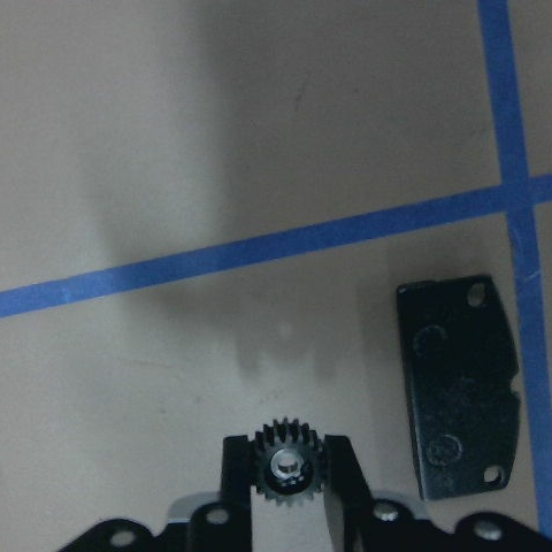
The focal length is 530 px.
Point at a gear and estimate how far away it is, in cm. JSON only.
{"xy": [289, 449], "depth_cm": 14.6}
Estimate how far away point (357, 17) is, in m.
0.180
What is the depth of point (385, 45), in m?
0.182
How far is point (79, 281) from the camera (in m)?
0.200
